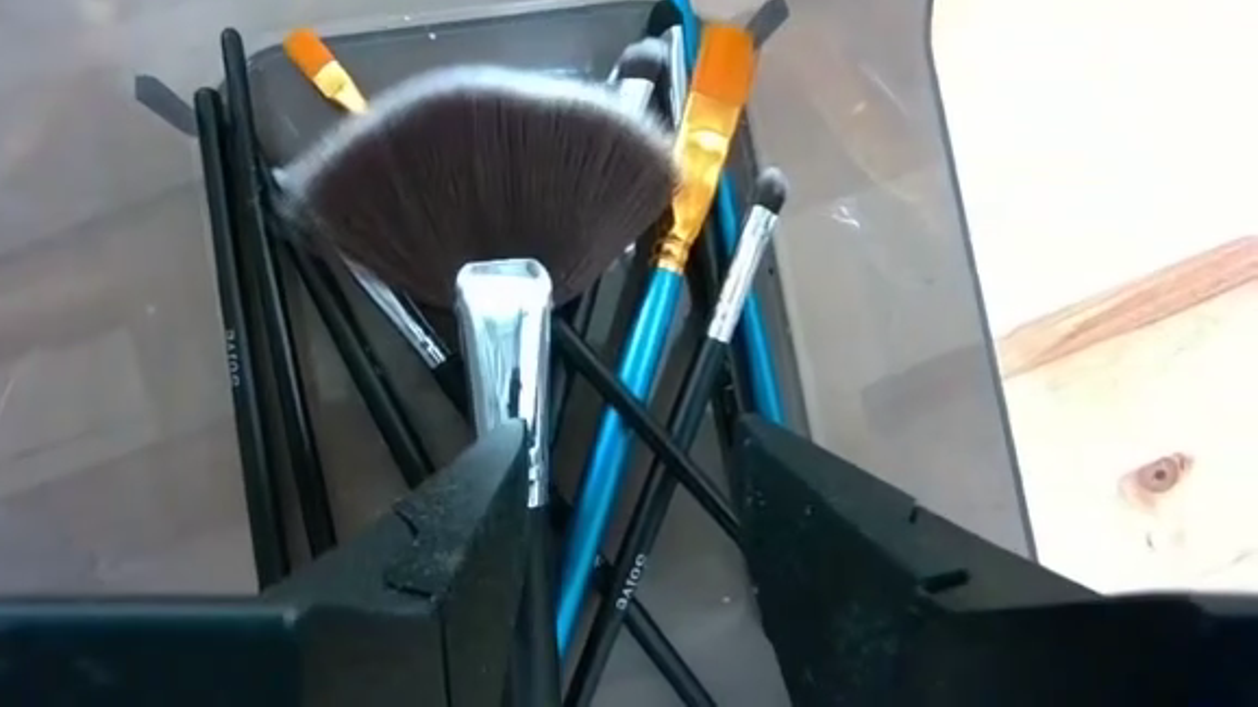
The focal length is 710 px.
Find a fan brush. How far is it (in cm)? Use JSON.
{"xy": [473, 199], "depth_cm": 12.2}
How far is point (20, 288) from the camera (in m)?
0.144
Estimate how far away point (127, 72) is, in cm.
14.9
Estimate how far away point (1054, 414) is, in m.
0.172
